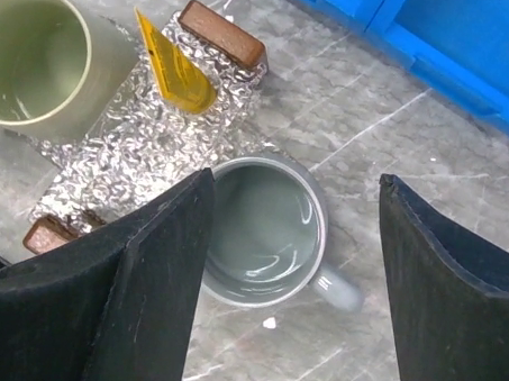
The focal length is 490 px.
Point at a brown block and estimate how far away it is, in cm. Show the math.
Location: (202, 21)
Edges: (184, 10), (261, 60)
Apparent span = sqrt((261 - 184)**2 + (60 - 10)**2) = 92 px
Actual span ~ 6.1 cm
Depth = focal length * actual span / apparent span = 490 * 6.1 / 92 = 32.5 cm
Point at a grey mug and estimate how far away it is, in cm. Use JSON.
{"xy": [265, 263], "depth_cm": 37.9}
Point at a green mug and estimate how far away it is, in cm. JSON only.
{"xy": [39, 57], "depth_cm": 37.7}
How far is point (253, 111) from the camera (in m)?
0.394
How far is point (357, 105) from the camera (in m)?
0.399
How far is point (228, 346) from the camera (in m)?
0.373
